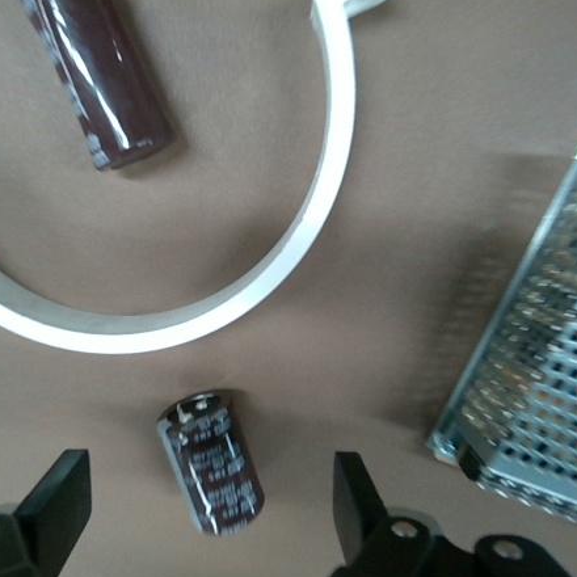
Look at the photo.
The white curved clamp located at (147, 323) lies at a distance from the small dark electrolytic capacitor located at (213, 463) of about 5.7 centimetres.
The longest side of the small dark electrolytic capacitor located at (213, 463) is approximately 5.3 centimetres.
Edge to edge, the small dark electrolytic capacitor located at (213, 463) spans 2.8 centimetres.
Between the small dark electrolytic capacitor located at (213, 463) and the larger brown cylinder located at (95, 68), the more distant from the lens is the small dark electrolytic capacitor.
